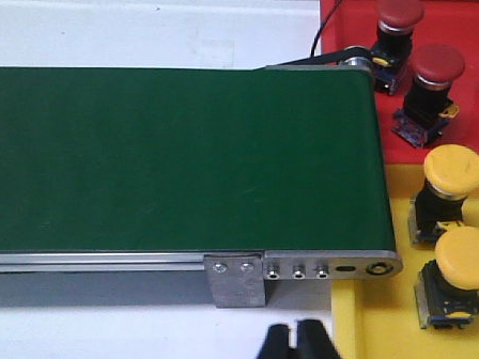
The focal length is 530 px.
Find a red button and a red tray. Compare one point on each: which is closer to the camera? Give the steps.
Red button: at (400, 10), depth ≈ 40.7 cm
Red tray: at (466, 8), depth ≈ 53.2 cm
Depths: 40.7 < 53.2
Closer: red button
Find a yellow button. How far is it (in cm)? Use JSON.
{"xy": [469, 255], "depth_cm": 28.8}
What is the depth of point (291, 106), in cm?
35.8
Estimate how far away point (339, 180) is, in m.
0.326
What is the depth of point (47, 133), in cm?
33.8
